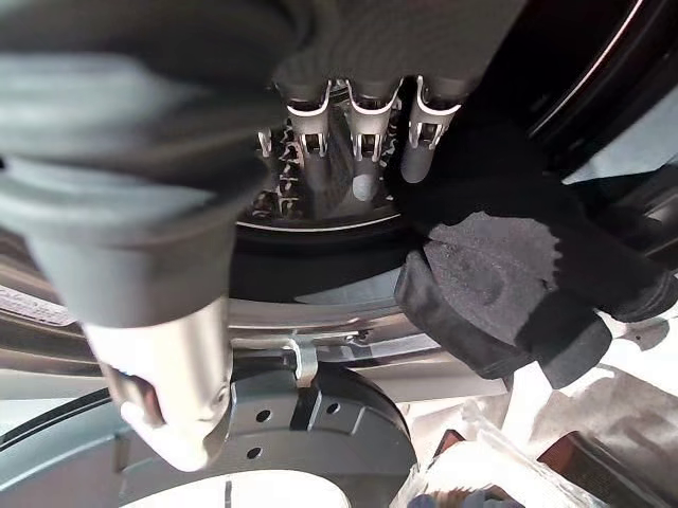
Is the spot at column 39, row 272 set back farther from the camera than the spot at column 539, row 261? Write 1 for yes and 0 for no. 0
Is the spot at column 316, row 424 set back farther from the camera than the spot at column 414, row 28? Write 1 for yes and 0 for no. 1
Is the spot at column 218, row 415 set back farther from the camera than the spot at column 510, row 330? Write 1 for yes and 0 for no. 0
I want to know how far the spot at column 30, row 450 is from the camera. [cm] 17.7 centimeters.
